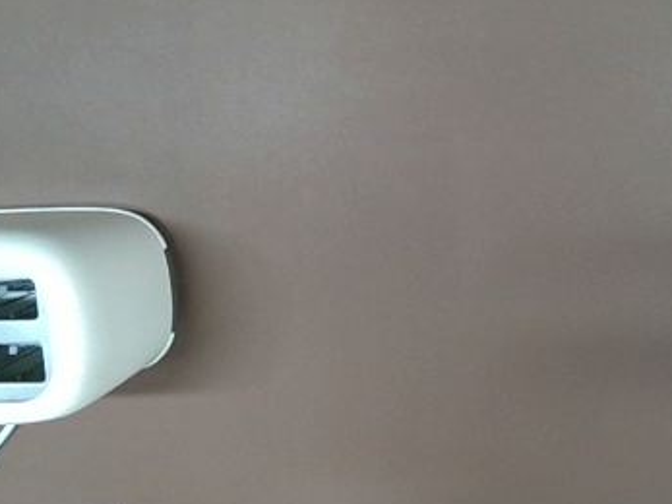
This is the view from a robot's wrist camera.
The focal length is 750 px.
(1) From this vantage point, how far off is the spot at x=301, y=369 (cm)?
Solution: 63.4cm.
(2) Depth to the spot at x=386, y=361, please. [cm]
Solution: 62.2cm.
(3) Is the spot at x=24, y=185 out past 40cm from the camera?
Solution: Yes.
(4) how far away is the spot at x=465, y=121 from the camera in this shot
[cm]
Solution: 58.8cm.
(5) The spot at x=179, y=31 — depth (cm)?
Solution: 61.4cm.
